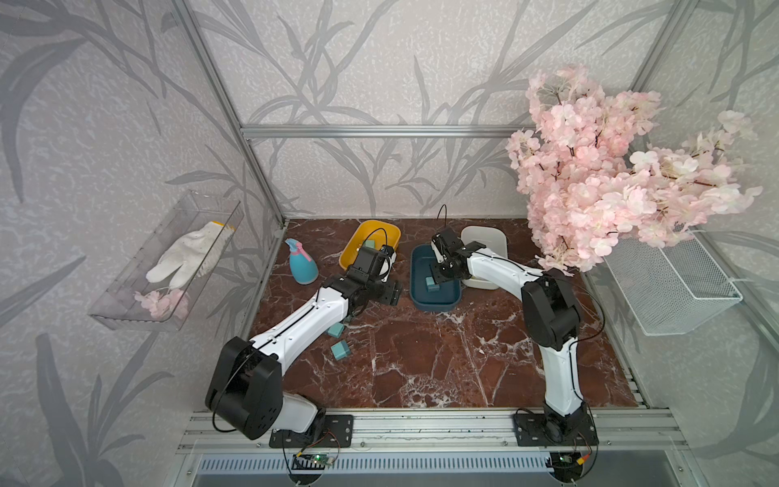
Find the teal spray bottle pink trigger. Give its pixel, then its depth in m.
(305, 272), 1.006 m
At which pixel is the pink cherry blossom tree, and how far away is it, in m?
(585, 182), 0.541 m
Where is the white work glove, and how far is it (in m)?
(196, 253), 0.701 m
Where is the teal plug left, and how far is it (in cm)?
(336, 330), 90.4 cm
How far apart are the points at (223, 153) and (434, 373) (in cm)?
90.9
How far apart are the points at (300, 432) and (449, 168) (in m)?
0.905
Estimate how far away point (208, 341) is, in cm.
84.5
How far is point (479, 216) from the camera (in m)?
1.266
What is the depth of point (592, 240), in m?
0.507
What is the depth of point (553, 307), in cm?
57.6
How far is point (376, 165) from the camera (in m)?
1.087
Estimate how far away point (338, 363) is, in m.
0.861
